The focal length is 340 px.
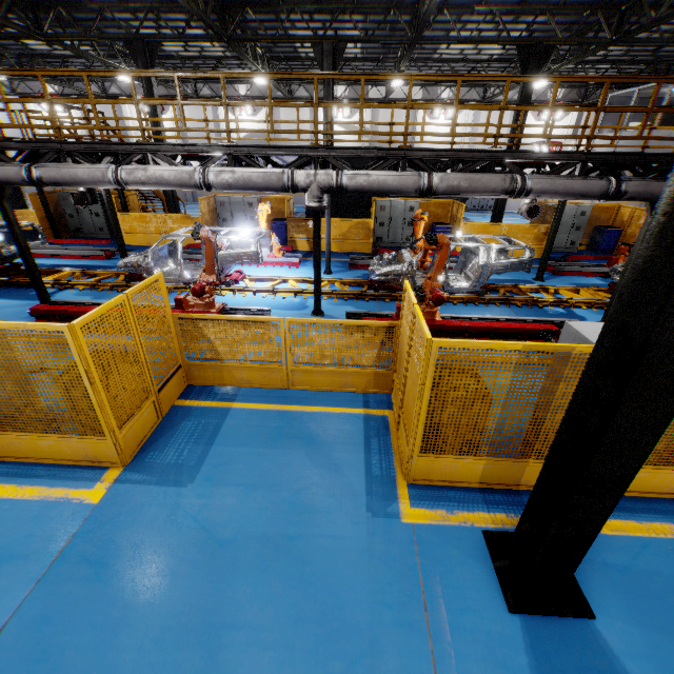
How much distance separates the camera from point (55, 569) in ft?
11.9

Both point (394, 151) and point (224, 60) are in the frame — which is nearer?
point (394, 151)

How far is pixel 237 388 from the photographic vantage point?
21.3ft

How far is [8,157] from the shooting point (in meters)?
8.09

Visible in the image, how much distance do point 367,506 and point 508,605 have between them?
172cm

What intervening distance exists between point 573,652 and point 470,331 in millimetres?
6007

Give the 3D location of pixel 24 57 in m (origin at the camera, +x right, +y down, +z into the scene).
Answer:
(-18.98, -17.00, 20.48)

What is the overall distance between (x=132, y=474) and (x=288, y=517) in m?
2.33

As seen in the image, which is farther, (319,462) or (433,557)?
(319,462)

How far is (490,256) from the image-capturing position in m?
9.79

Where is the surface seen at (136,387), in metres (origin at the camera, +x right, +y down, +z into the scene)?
(-2.99, 0.74, 5.02)

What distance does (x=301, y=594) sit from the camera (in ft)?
11.3

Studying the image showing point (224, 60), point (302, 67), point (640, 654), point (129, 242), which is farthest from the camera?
point (302, 67)

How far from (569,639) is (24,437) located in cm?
679

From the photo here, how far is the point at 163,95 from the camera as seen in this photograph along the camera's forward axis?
89.6 ft

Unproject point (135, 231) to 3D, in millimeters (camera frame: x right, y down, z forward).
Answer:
(-9734, -5108, 16266)

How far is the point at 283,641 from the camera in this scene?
3.11m

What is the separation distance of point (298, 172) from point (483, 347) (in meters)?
5.93

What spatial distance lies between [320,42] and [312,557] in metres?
17.2

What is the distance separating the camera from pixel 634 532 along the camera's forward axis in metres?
4.10

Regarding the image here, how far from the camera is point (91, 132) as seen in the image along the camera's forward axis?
11273mm

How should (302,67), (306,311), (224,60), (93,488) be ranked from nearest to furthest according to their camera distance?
(93,488)
(306,311)
(224,60)
(302,67)

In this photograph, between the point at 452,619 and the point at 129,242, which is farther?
the point at 129,242
